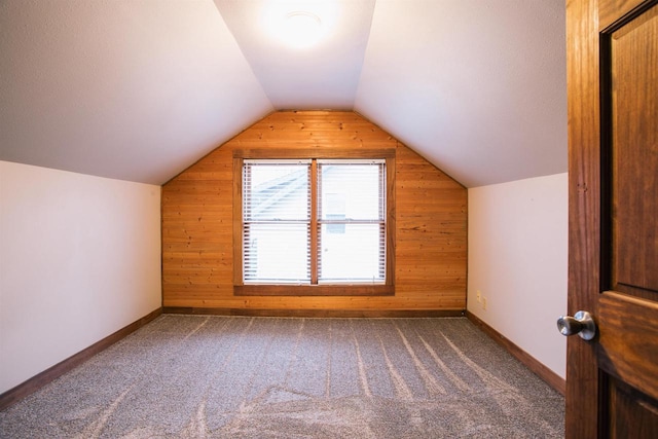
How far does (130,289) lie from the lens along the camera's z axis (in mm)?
3201

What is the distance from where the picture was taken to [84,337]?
261 cm

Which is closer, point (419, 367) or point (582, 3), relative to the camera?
point (582, 3)

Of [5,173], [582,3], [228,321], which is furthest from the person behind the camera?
[228,321]

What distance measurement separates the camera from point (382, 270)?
12.3 feet

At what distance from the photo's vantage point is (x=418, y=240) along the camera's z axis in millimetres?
3686

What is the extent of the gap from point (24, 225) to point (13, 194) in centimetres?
22

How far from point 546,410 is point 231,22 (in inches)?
125

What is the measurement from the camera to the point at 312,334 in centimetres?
317

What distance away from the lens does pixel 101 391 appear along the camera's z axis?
2164 mm

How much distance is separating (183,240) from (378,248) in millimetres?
2388

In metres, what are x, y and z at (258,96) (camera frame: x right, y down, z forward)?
(-0.72, -1.26, 3.14)

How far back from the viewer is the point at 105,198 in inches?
113

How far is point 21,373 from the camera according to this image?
6.75 ft

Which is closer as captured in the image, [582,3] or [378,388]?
[582,3]

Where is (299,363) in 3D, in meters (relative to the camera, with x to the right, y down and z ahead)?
(-0.25, 1.21, 2.58)

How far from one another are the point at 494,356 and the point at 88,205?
149 inches

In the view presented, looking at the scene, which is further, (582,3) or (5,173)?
(5,173)

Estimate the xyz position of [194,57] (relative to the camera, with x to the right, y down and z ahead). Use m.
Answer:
(-0.91, -1.11, 2.09)

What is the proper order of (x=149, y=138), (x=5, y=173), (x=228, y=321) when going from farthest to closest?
(x=228, y=321)
(x=149, y=138)
(x=5, y=173)

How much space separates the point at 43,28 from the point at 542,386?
361 centimetres

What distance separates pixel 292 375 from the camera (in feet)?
7.83

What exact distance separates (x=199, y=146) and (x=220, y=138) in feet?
0.84
